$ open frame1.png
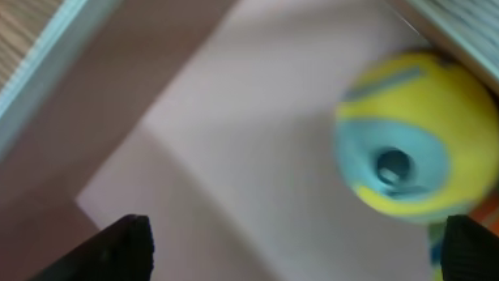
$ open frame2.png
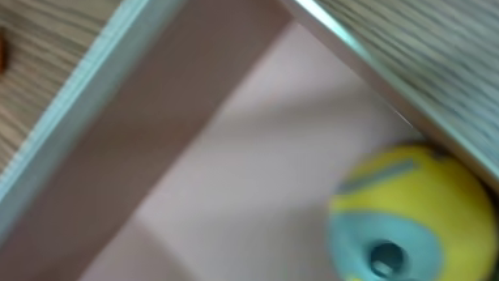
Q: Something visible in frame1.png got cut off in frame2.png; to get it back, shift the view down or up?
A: down
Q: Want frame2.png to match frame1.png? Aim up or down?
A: down
